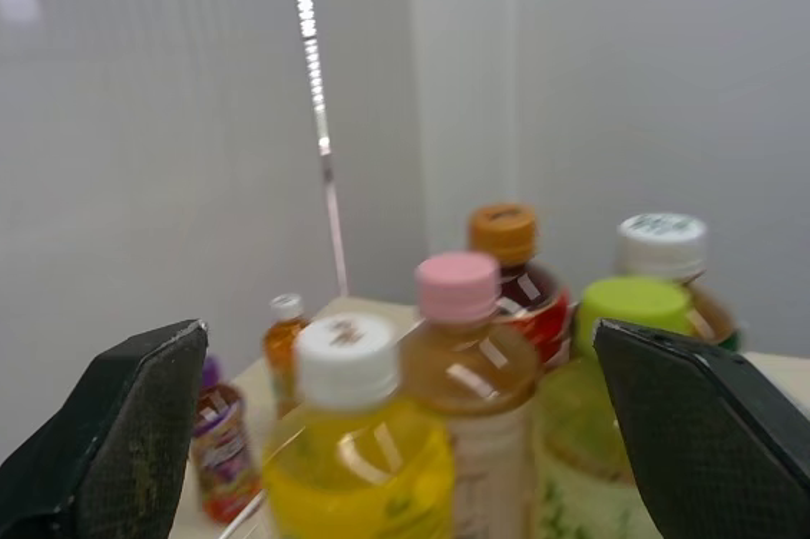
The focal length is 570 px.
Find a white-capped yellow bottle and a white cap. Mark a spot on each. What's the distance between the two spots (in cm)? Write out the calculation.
White-capped yellow bottle: pixel (359, 465), depth ≈ 17.1 cm
White cap: pixel (346, 350), depth ≈ 17.1 cm
Offset across the image ≈ 3.5 cm
Depth offset = 17.1 - 17.1 = 0.0 cm
Distance = √(offset across the image² + depth offset²) = √(3.5² + 0.0²) = 3.5 cm
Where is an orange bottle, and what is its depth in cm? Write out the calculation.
Position in the image: (280, 340)
Opposite edges: (275, 405), (291, 295)
Span in the image = √((291 - 275)² + (405 - 295)²) = 111 px
Physical span ≈ 12.3 cm
Depth = focal length × physical span / span in the image = 570 × 12.3 / 111 = 63.2 cm
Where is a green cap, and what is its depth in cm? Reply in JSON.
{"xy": [653, 303], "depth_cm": 19.3}
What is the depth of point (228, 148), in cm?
83.9
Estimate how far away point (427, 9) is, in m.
0.876
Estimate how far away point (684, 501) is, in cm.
7.7
